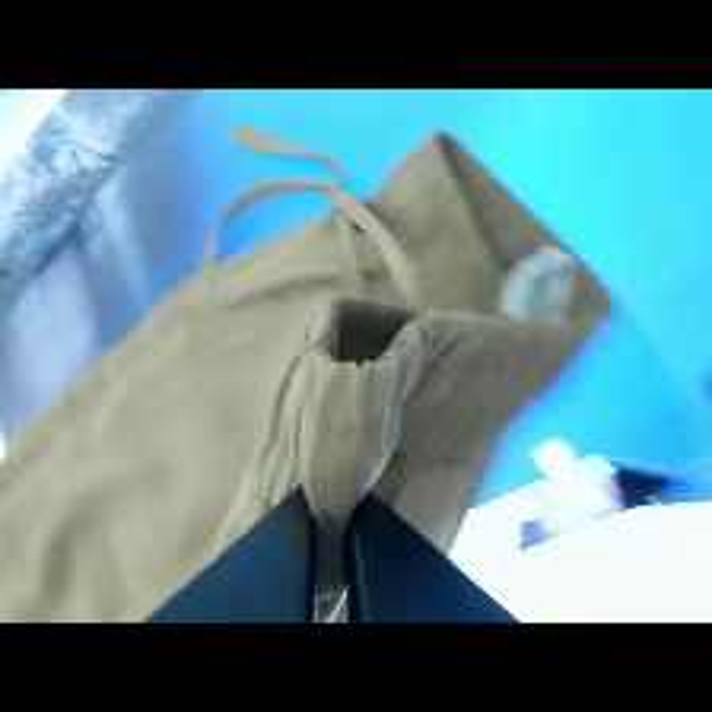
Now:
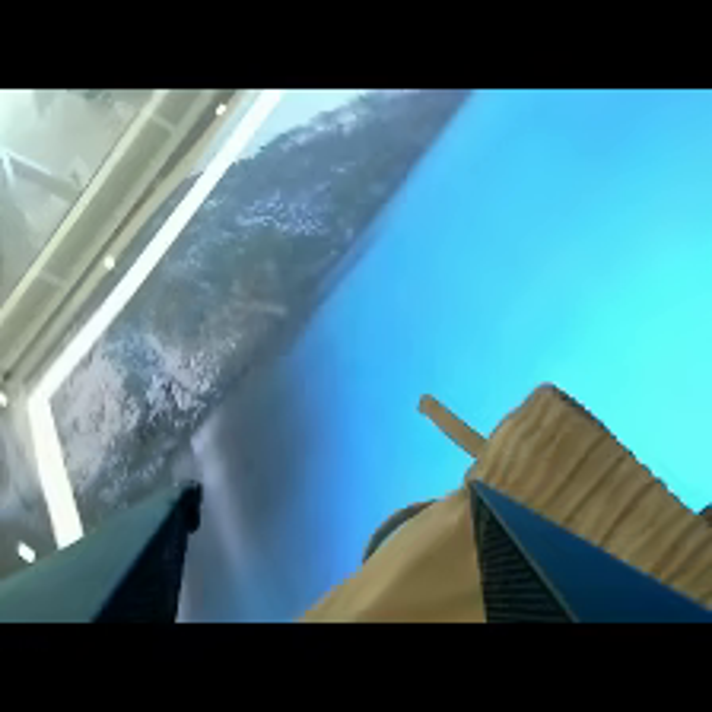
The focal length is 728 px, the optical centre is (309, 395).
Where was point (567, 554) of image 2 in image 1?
on the gripper
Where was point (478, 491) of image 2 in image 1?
on the gripper
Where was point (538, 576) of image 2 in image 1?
on the gripper
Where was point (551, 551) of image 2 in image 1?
on the gripper
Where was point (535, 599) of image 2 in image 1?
on the gripper
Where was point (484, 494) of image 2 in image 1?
on the gripper
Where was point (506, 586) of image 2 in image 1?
on the gripper
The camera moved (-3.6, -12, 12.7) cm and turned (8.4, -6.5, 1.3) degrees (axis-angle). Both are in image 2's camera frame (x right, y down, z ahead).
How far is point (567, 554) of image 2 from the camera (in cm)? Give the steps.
In image 1: it moves with the camera, so can't triangulate
Depth ≈ 12.4 cm
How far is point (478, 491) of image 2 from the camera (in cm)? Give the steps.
In image 1: it moves with the camera, so can't triangulate
Depth ≈ 15.9 cm
